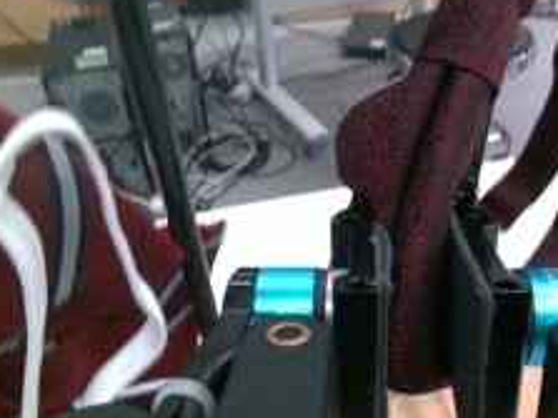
The scene depth at the dark red necktie @ (439, 163) is 93 millimetres.
Comparing how far the surface at (439, 336) and the surface at (299, 6) are from the camera, the farther is the surface at (299, 6).
The range from the camera to the surface at (1, 158) is 97 millimetres.
From where the picture was taken, the surface at (294, 46) is about 2260 millimetres away.
The surface at (364, 18) has a depth from the camera of 2246 millimetres.
Of the surface at (153, 121) and the surface at (186, 73), the one sitting further away is the surface at (186, 73).
